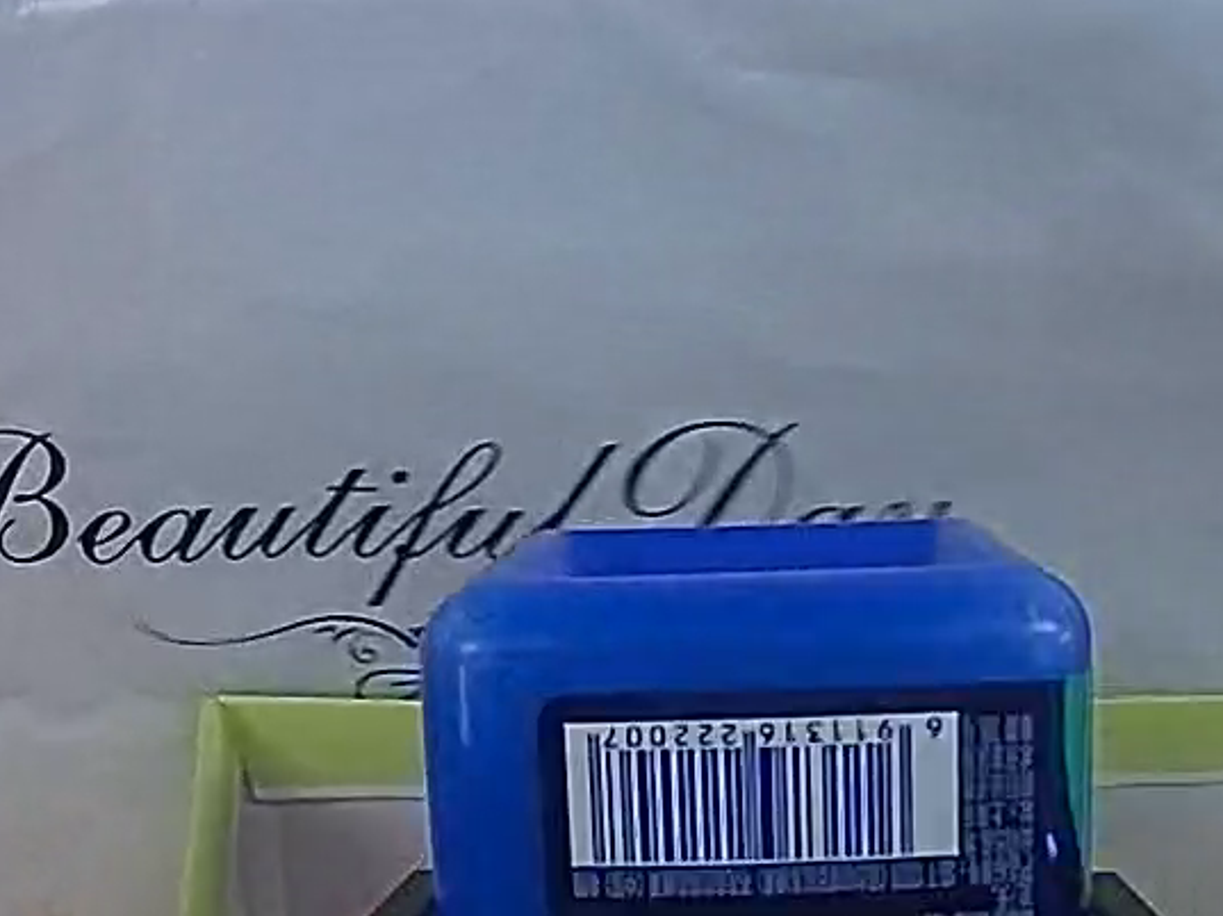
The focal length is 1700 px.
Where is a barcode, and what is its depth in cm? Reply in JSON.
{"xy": [818, 787], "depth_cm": 12.1}
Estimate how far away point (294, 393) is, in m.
0.25
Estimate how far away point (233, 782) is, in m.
0.28
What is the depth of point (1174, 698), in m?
0.31
